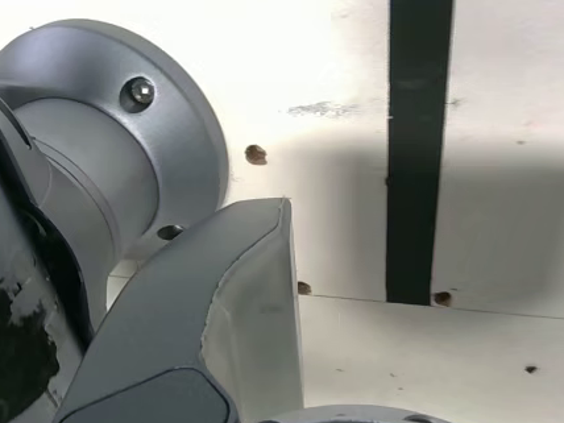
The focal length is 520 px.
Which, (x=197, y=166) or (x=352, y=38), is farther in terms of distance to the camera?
(x=197, y=166)

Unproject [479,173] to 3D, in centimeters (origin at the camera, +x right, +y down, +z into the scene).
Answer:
(7.4, -1.4, 19.3)

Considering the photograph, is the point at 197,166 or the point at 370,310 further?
the point at 370,310

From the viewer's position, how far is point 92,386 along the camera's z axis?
2.83 inches

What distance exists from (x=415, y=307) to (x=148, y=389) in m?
0.184

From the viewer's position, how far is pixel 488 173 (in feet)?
0.629

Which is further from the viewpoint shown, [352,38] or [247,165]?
[247,165]

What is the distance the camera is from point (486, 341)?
235 millimetres

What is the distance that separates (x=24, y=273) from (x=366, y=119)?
0.125m

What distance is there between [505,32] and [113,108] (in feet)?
0.442

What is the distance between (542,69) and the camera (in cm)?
16.9

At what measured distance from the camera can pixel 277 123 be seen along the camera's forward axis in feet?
0.662

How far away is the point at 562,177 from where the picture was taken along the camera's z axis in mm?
186

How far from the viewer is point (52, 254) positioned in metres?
0.151

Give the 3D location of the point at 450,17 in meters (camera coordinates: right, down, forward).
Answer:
(0.053, -0.061, 0.168)

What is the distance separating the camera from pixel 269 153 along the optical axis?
8.25 inches

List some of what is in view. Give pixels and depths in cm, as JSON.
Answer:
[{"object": "black strip", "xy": [422, 117], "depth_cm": 18.7}]
